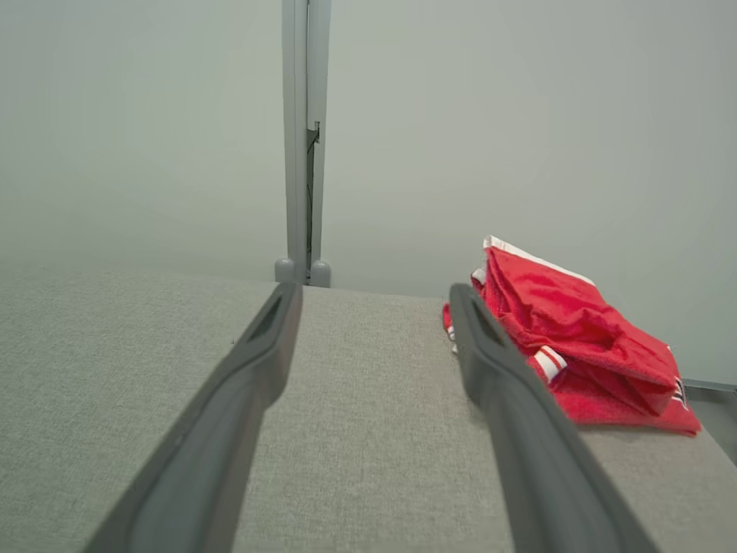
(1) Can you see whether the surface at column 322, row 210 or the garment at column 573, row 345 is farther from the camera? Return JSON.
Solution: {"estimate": "surface at column 322, row 210"}
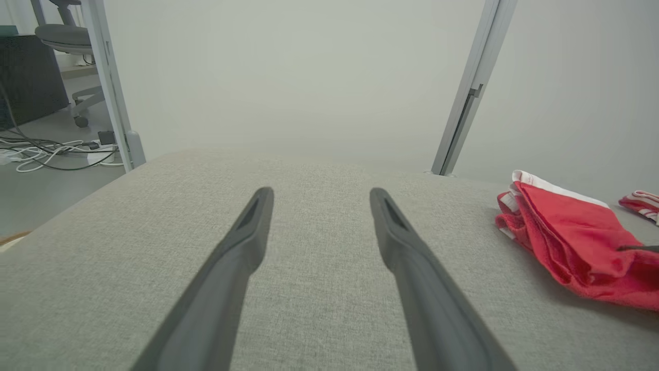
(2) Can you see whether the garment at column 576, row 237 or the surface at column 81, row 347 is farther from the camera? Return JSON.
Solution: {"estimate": "garment at column 576, row 237"}
